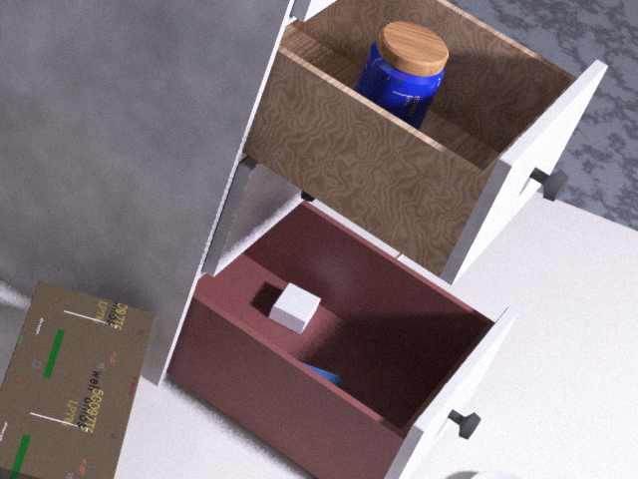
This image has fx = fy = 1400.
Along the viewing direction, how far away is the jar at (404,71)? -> The camera is 1.2 m from the jar at (404,71).
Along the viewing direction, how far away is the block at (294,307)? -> The camera is 1.4 m from the block at (294,307).
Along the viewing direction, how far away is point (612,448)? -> The camera is 1.5 m from point (612,448).
